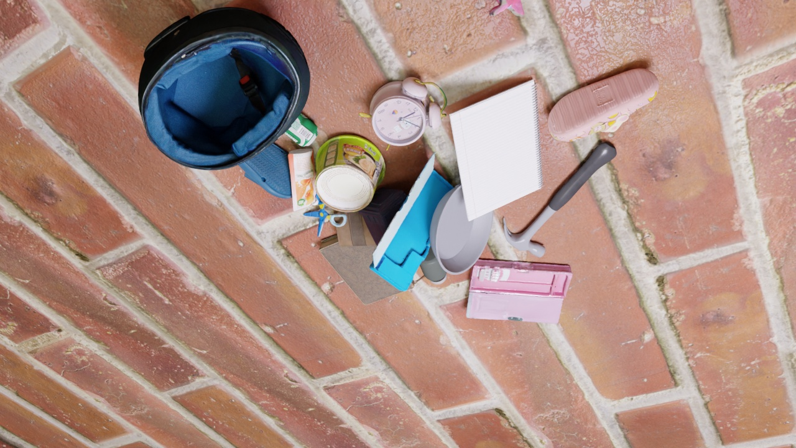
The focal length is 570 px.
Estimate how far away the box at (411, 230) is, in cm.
113.8
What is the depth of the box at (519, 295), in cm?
137.6
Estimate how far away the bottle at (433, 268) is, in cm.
132.1
